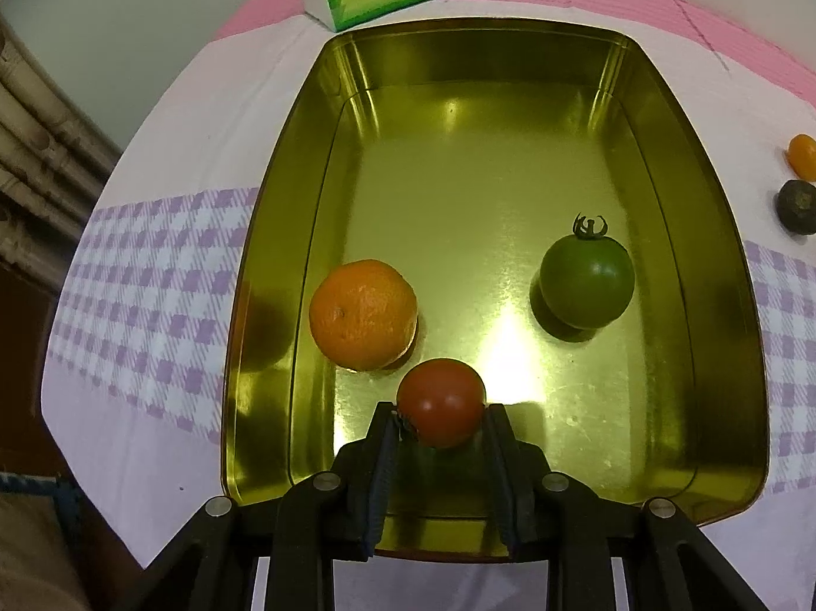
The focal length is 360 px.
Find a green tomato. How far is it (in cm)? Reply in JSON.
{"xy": [586, 280], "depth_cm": 11.9}
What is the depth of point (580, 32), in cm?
14.4
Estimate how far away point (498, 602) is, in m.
0.11
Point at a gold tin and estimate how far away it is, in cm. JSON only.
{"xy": [272, 250], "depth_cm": 12.7}
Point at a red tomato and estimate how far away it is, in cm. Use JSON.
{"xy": [440, 410], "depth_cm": 10.7}
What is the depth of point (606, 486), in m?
0.12
